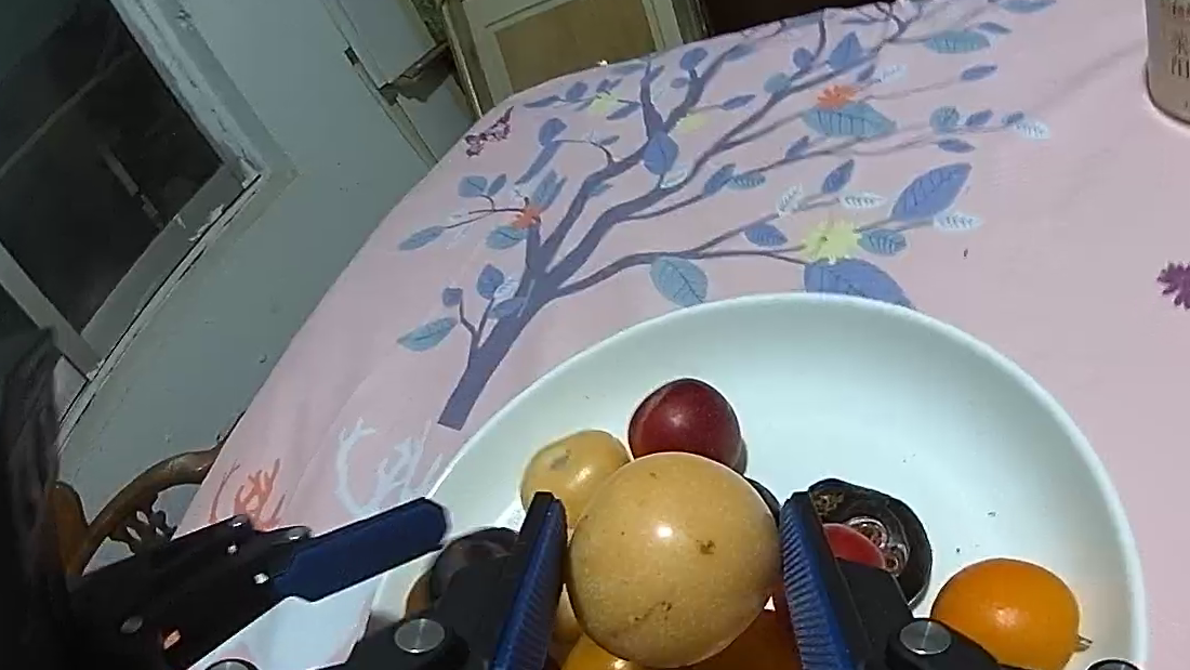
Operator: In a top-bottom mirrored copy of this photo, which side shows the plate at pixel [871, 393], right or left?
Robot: right
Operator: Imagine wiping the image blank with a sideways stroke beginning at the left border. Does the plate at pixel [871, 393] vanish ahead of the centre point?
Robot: no
